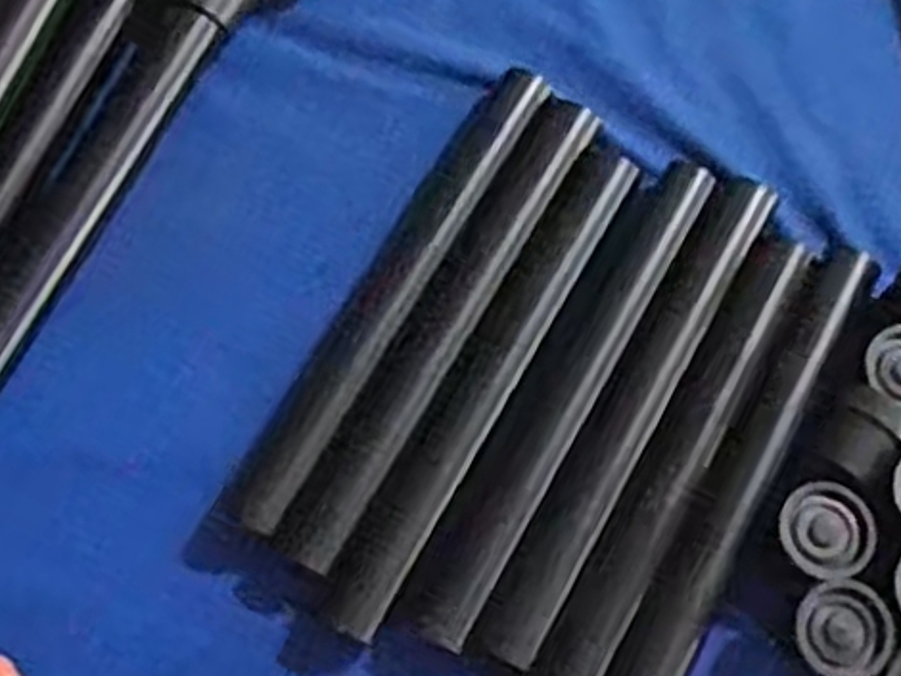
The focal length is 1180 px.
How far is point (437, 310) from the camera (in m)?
0.458
